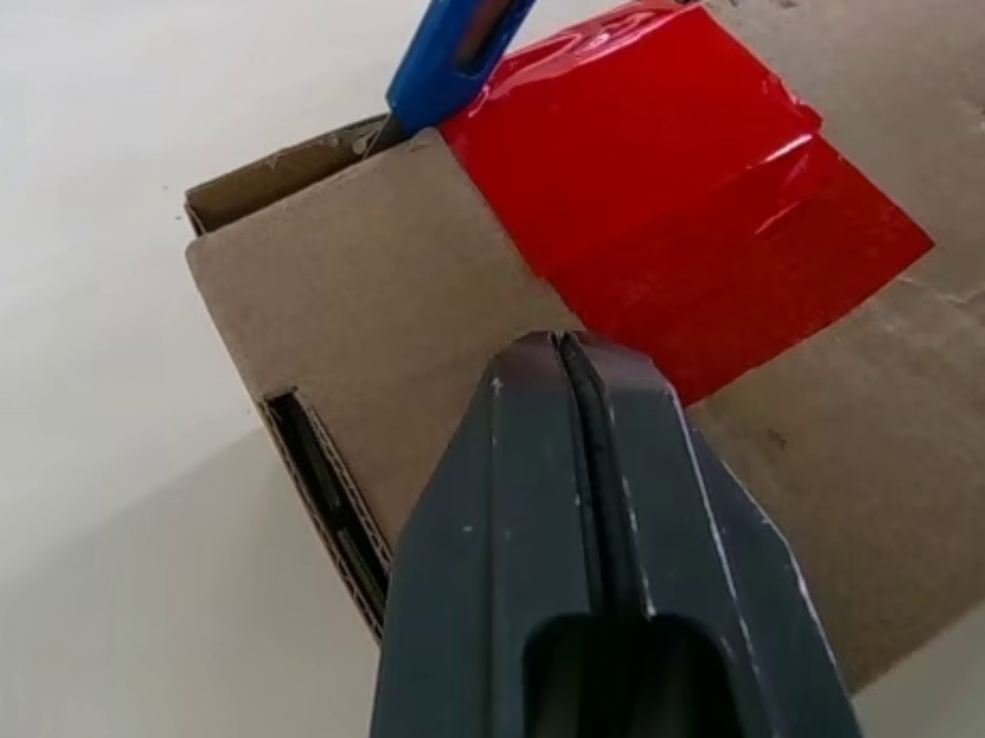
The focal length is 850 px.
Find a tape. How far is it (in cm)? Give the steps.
Position in the image: (685, 190)
Opposite edges: (541, 44), (805, 337)
Size in pixels = sqrt((805 - 541)**2 + (337 - 44)**2) = 394 px
Actual size ~ 5.7 cm
Depth = focal length * actual size / size in pixels = 850 * 5.7 / 394 = 12.3 cm
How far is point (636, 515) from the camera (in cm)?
6.2
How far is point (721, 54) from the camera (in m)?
0.126
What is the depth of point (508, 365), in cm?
8.3
